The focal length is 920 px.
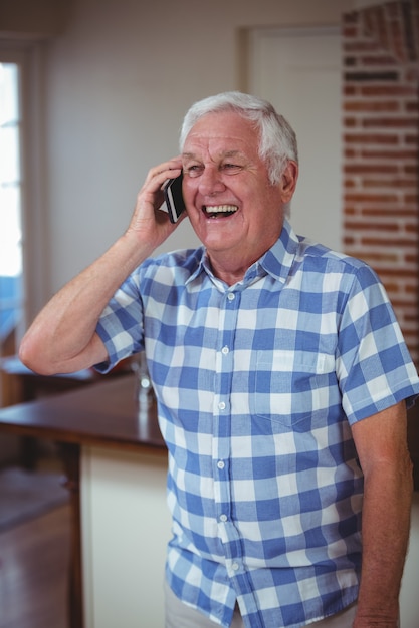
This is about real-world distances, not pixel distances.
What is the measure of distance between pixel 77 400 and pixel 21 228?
2.77m

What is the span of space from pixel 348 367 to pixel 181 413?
340 mm

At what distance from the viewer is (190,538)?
5.61 ft

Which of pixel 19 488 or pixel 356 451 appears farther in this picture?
pixel 19 488

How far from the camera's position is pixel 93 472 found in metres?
2.78

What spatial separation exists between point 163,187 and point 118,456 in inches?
45.6

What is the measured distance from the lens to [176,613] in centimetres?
176

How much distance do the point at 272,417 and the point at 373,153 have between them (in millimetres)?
2987

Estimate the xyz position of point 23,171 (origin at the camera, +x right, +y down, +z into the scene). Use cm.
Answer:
(-110, -85, 546)

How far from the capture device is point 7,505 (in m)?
4.68

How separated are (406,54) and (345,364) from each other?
300cm

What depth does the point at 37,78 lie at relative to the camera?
5406 mm

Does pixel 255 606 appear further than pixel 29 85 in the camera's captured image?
No

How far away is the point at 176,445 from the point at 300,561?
310mm

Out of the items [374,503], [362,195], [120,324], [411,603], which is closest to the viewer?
[374,503]

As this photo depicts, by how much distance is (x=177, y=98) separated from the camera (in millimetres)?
5000

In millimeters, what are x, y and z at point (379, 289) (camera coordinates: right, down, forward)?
(288, -42, 1558)

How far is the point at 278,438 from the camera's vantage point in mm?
1592

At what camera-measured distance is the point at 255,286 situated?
1.67 metres

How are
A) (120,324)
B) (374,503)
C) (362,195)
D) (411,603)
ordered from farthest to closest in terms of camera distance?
(362,195)
(411,603)
(120,324)
(374,503)

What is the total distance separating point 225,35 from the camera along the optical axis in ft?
15.8

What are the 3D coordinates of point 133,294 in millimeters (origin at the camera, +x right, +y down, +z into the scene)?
(-153, -39, 1839)

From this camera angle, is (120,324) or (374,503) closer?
(374,503)
